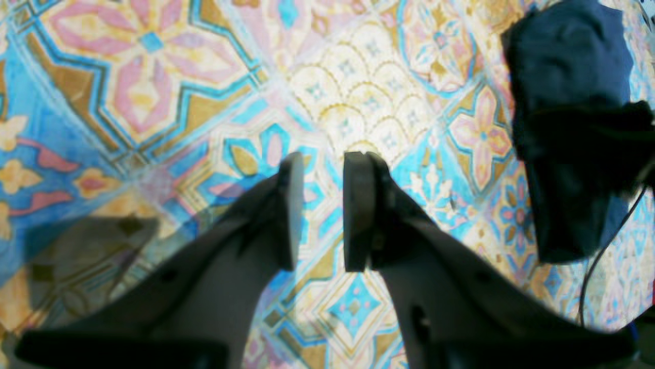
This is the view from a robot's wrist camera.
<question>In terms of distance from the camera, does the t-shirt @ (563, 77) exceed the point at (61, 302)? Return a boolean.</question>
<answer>True</answer>
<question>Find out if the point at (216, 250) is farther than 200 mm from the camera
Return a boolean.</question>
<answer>False</answer>
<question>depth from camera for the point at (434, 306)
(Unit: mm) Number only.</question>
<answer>69</answer>
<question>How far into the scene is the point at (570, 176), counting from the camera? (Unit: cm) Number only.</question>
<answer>27.1</answer>
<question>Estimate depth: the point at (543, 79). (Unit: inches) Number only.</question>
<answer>10.6</answer>
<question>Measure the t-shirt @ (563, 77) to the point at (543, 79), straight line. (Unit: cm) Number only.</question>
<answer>2.4</answer>
